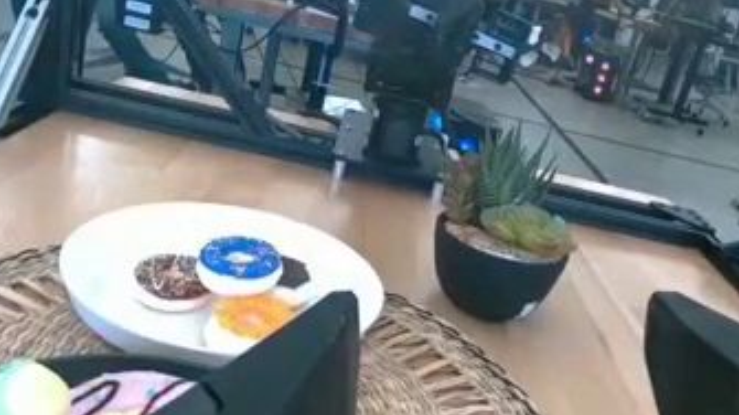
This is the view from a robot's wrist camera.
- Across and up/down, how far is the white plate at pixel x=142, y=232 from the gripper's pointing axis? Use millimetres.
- Move the gripper 203 millimetres left and 127 millimetres down.
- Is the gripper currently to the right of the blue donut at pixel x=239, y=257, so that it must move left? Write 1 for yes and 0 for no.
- 1
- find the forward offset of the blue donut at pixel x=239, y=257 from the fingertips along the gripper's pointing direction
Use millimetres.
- 293 millimetres from the fingertips.
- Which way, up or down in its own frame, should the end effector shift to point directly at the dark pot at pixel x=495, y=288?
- To aim directly at the dark pot at pixel x=495, y=288, the end effector must shift, in its own frame, down.
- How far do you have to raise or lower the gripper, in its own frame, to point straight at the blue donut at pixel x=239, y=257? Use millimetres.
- In the gripper's frame, the vertical correction needed to align with the blue donut at pixel x=239, y=257 is 119 millimetres down.
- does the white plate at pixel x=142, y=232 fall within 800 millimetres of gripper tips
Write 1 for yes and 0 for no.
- 1
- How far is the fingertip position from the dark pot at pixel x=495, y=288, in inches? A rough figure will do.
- roughly 16 inches
